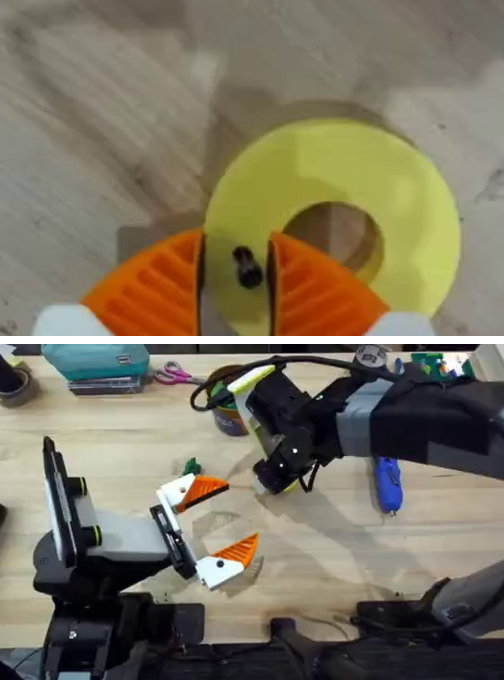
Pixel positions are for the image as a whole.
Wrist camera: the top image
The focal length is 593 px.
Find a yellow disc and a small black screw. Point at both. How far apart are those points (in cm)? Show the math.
Yellow disc: pixel (407, 210), depth ≈ 19.3 cm
Small black screw: pixel (245, 263), depth ≈ 19.2 cm
Difference in the image plane ≈ 5.5 cm
Depth difference = 19.3 - 19.2 = 0.1 cm
Total distance = sqrt(difference in the image plane^2 + depth difference^2) = sqrt(5.5^2 + 0.1^2) = 5.5 cm
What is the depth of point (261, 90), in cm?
20.7
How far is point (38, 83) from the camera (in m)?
0.206
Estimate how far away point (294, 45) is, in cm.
20.2
